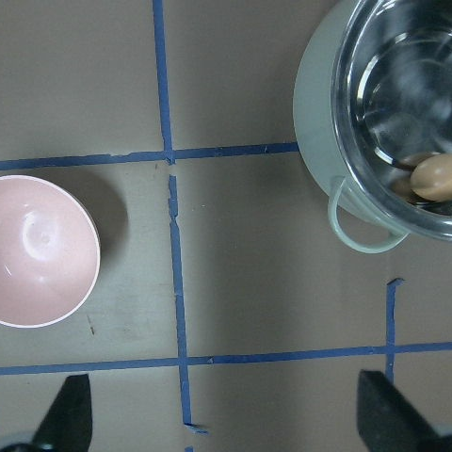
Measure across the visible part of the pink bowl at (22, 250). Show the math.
True size ≈ 14.8 cm
Opposite edges: (22, 176), (22, 327)
Size in pixels = 327 - 176 = 151 px
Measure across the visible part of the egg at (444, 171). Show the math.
True size ≈ 3.8 cm
Opposite edges: (444, 153), (444, 200)
Size in pixels = 200 - 153 = 47 px
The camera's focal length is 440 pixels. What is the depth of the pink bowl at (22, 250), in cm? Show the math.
Depth = focal length · true size / size in pixels = 440 · 14.8 / 151 = 43.1 cm
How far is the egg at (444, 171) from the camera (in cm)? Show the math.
Depth = focal length · true size / size in pixels = 440 · 3.8 / 47 = 35.6 cm
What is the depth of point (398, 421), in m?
0.117
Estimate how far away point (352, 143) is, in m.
0.336
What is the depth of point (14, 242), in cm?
47.2
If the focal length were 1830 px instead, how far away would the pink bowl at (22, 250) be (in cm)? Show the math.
Depth = focal length · true size / size in pixels = 1830 · 14.8 / 151 = 179.4 cm
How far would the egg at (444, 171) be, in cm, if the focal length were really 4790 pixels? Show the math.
Depth = focal length · true size / size in pixels = 4790 · 3.8 / 47 = 387.3 cm
